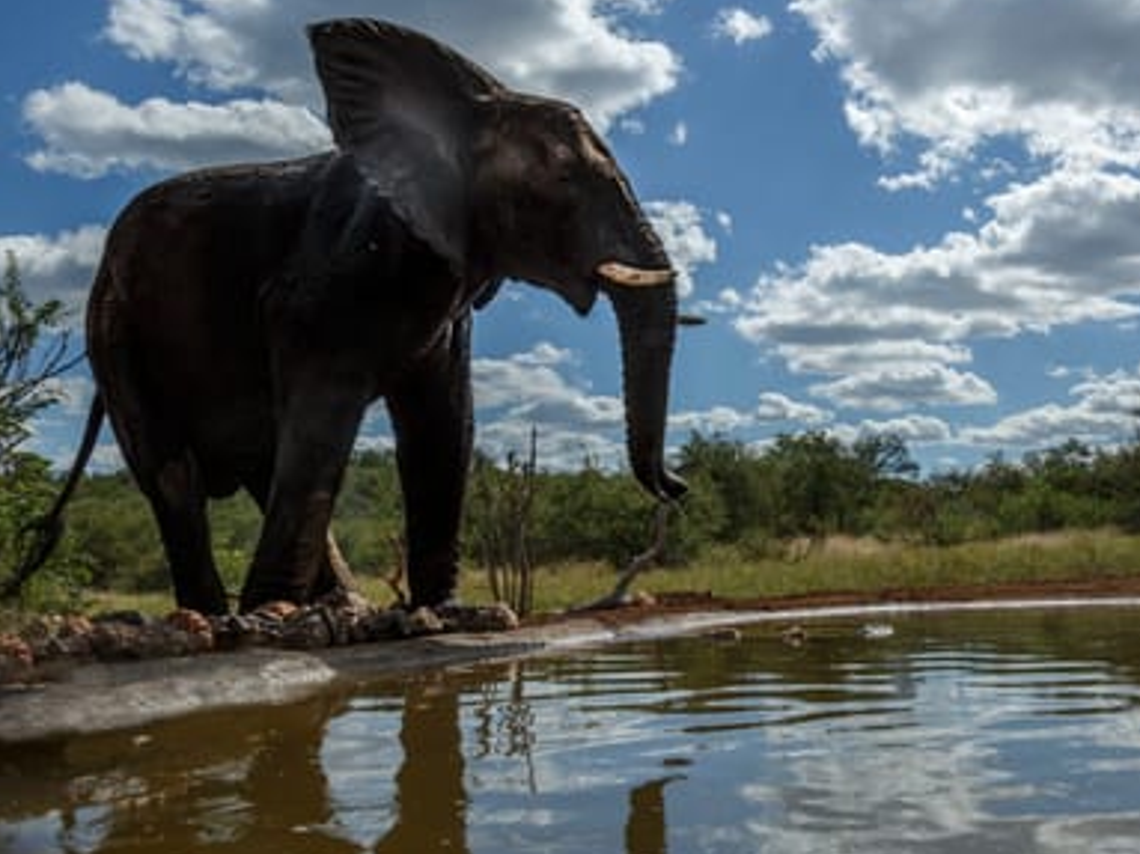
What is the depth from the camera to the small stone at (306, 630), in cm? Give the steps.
Opposite edges: (285, 630), (333, 631)
Real span across the line of sight ≈ 20.0 cm
Span in pixels = √((333 - 285)² + (631 - 630)²) = 48 px
Focal length ≈ 1360 px
Distance = focal length · real span / span in pixels = 1360 · 20.0 / 48 = 566.7 cm
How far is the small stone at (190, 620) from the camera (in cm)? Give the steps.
Opposite edges: (168, 618), (212, 626)
Real span across the line of sight ≈ 16.4 cm
Span in pixels = √((212 - 168)² + (626 - 618)²) = 45 px
Distance = focal length · real span / span in pixels = 1360 · 16.4 / 45 = 495.6 cm
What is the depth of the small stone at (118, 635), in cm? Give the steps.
Opposite edges: (94, 634), (143, 634)
Real span across the line of sight ≈ 16.4 cm
Span in pixels = 143 - 94 = 49 px
Distance = focal length · real span / span in pixels = 1360 · 16.4 / 49 = 455.2 cm
